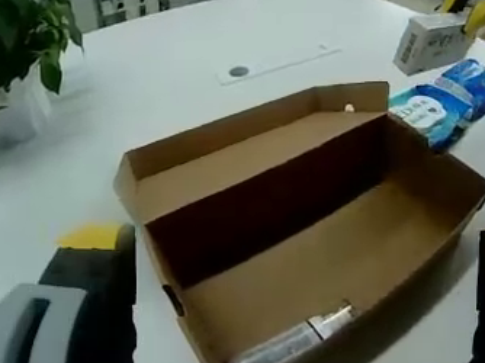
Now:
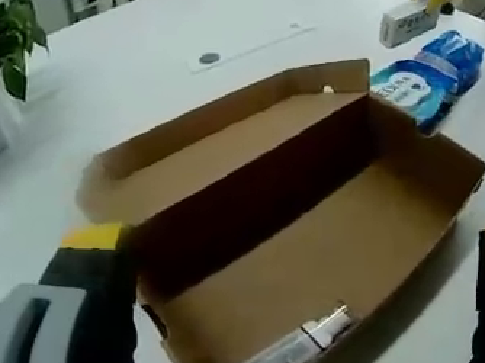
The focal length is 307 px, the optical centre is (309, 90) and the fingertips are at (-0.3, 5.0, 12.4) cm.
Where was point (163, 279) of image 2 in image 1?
[181, 269]
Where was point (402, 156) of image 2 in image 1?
[414, 172]
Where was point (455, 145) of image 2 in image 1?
[463, 165]
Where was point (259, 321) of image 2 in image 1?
[267, 314]
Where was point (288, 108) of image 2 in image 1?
[310, 122]
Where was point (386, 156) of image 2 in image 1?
[399, 171]
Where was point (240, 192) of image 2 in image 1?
[261, 194]
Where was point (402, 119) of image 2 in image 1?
[417, 139]
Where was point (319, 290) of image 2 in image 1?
[326, 290]
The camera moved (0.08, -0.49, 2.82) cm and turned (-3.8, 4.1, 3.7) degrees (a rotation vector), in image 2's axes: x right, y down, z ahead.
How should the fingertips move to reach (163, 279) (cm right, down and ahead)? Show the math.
In image 1: (181, 269)
Lens distortion: too large to triangulate
Depth by eye ~ 21.7 cm
Right of the camera ~ -13.3 cm
Down from the camera ~ 17.2 cm
From the fingertips = (right, down, depth) - fingertips = (-13.3, 17.2, 21.7) - (-0.3, 5.0, 12.4) = (-13.0, 12.2, 9.3) cm
Is that point where the fingertips would close? no
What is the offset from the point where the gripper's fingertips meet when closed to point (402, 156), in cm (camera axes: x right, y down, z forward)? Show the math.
In image 1: (414, 172)
Lens distortion: too large to triangulate
Depth by eye ~ 32.0 cm
Right of the camera ~ 10.2 cm
Down from the camera ~ 7.2 cm
From the fingertips = (right, down, depth) - fingertips = (10.2, 7.2, 32.0) - (-0.3, 5.0, 12.4) = (10.5, 2.2, 19.6) cm
Is that point where the fingertips would close? no
